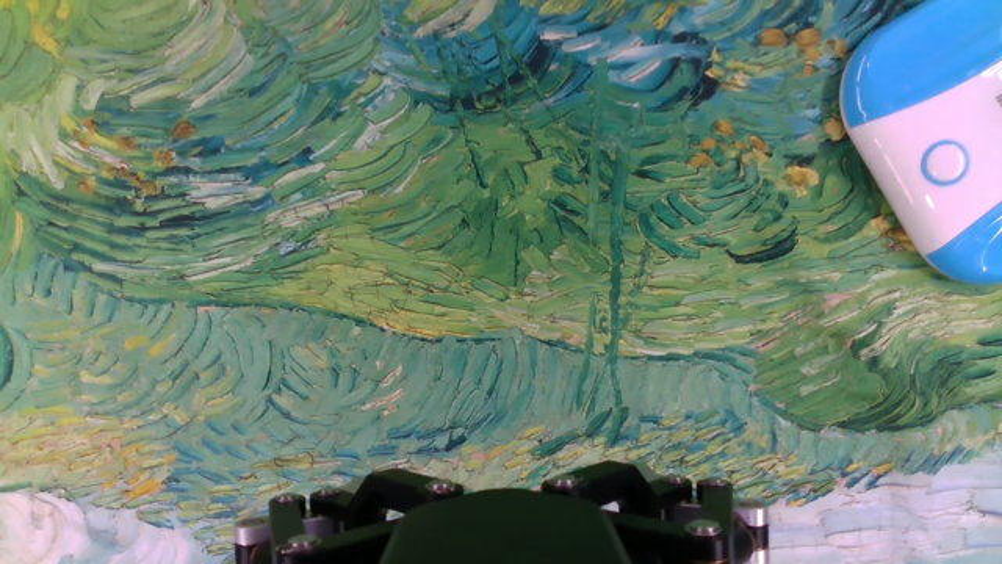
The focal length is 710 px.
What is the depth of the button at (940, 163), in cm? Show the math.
Real size ≈ 2.7 cm
Edge pixels: (922, 163), (968, 163)
Size in pixels = 968 - 922 = 46 px
Depth = focal length * real size / size in pixels = 710 * 2.7 / 46 = 41.7 cm
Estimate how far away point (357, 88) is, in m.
0.440
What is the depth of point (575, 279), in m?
0.444
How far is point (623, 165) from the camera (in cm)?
44.4
